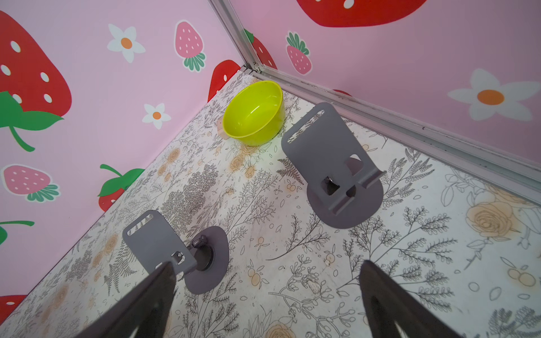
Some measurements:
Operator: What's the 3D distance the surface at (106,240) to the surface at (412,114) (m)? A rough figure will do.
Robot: 0.62 m
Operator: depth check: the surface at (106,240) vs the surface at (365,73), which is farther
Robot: The surface at (106,240)
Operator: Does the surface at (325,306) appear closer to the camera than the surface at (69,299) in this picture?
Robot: Yes
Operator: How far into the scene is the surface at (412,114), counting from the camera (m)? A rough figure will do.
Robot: 0.26 m
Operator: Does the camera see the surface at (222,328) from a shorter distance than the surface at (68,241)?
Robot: Yes
